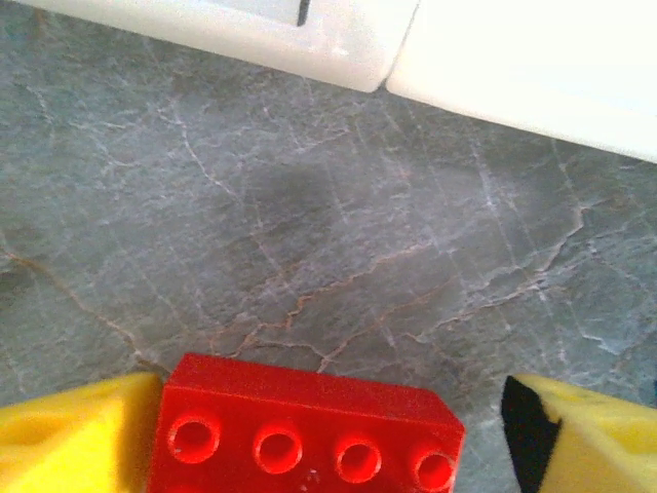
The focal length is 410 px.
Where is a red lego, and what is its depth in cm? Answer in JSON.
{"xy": [244, 426], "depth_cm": 7.8}
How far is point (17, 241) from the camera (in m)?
0.090
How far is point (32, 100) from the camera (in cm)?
8.8
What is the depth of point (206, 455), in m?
0.075
